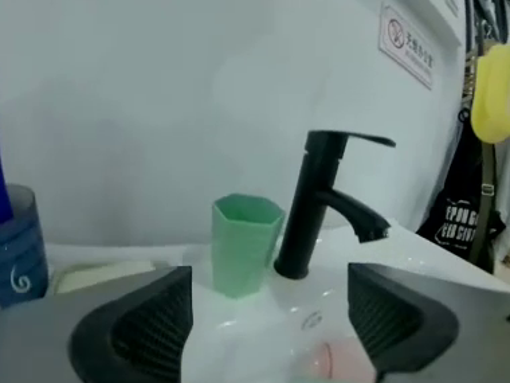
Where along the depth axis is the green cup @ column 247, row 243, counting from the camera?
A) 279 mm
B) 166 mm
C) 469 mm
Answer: B
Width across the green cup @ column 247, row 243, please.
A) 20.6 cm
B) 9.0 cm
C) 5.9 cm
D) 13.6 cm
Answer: C
